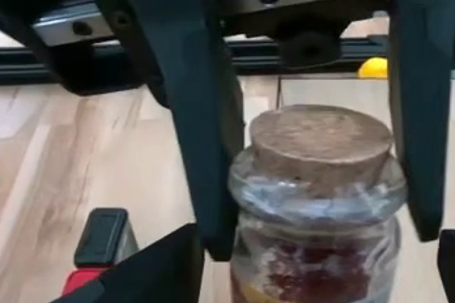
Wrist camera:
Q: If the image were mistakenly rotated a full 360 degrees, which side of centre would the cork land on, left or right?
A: right
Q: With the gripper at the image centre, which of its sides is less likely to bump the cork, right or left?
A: left
